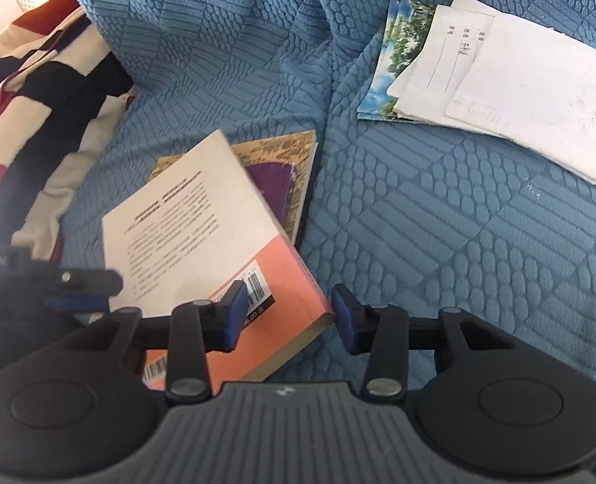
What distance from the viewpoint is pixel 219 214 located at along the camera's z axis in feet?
0.638

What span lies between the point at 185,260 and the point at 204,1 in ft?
1.169

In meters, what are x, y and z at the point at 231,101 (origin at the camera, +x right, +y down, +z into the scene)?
(-0.076, -0.162, 0.356)

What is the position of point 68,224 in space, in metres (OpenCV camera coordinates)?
(-0.317, -0.017, 0.383)

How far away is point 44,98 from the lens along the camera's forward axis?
14.24 inches

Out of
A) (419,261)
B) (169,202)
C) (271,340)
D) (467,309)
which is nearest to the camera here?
(271,340)

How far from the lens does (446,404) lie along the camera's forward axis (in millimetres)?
52

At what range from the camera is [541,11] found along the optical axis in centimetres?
21.5

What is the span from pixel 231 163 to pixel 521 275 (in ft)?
0.635

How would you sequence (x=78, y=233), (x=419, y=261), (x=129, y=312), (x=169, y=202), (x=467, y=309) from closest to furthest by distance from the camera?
(x=129, y=312) < (x=467, y=309) < (x=419, y=261) < (x=169, y=202) < (x=78, y=233)

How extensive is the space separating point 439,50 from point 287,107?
0.159m

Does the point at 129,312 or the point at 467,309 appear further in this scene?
the point at 467,309

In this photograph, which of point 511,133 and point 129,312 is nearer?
point 129,312

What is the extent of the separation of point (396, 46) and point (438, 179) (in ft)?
0.543

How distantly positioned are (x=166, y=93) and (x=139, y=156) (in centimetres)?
12.9

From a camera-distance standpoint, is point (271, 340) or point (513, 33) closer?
point (271, 340)

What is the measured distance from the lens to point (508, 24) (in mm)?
226

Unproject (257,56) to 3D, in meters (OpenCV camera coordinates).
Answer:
(-0.051, -0.237, 0.378)

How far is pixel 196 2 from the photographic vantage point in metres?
0.337

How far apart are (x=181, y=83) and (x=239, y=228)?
367 millimetres

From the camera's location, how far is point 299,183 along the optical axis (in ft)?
0.798

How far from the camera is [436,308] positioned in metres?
0.174

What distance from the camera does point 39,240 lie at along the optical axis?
34.2 centimetres
